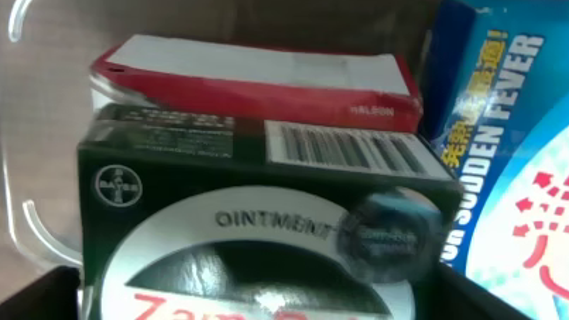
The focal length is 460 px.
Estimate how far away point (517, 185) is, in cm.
10.6
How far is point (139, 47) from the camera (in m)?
0.110
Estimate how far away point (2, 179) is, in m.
0.151
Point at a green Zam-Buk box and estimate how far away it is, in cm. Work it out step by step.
Location: (263, 222)
Edges: (85, 242), (442, 242)
Span in pixels = 442 - 85 = 357 px
Real span: about 5.8 cm
Distance = focal length * real span / span in pixels = 460 * 5.8 / 357 = 7.5 cm
